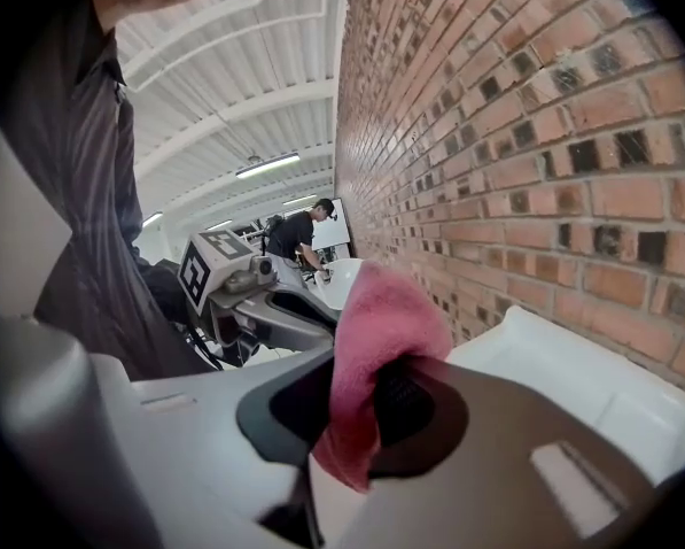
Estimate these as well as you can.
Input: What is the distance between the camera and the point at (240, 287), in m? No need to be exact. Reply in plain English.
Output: The point at (240, 287) lies at roughly 0.17 metres from the camera.
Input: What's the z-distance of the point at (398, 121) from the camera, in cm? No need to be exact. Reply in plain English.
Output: Seen from the camera, the point at (398, 121) lies at a depth of 53 centimetres.
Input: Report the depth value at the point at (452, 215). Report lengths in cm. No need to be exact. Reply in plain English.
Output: The camera is separated from the point at (452, 215) by 45 centimetres.
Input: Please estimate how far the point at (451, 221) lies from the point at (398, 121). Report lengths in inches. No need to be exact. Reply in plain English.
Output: As the crow flies, the point at (451, 221) to the point at (398, 121) is 19 inches.
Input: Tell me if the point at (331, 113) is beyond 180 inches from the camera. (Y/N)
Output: N
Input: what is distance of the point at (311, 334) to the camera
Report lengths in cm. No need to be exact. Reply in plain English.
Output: The point at (311, 334) lies at roughly 15 centimetres from the camera.
